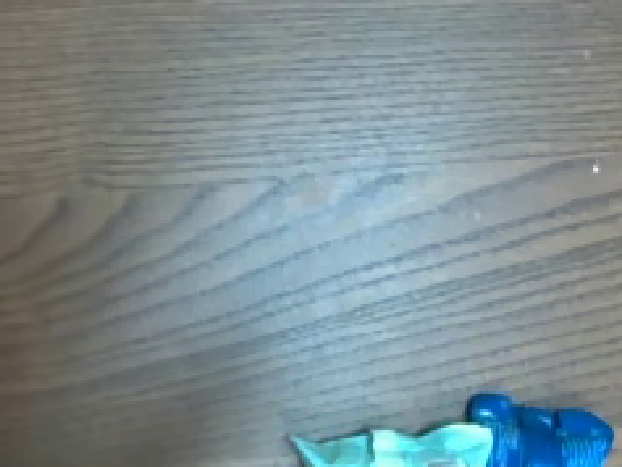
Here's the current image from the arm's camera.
The estimated depth of pixel [410, 221] from the camera is 38.6 centimetres.
The estimated depth of pixel [263, 279] from the camera is 37.5 centimetres.
The estimated depth of pixel [463, 282] from the camera is 38.7 centimetres.
The estimated depth of pixel [208, 415] from the camera is 36.6 centimetres.
